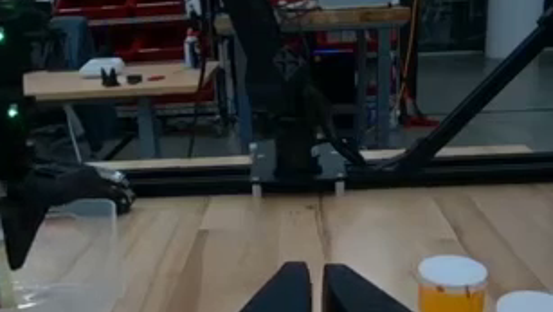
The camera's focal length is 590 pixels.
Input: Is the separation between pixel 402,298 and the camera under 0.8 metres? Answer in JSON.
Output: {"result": true}
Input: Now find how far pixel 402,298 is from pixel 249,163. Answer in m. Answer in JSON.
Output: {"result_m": 0.409}
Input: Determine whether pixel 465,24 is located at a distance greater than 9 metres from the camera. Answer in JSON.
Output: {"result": false}
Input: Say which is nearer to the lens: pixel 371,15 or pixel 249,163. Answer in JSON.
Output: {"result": "pixel 249,163"}
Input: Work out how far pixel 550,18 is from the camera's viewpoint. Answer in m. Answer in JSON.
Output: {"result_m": 0.733}
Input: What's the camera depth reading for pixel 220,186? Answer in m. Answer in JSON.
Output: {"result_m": 0.800}
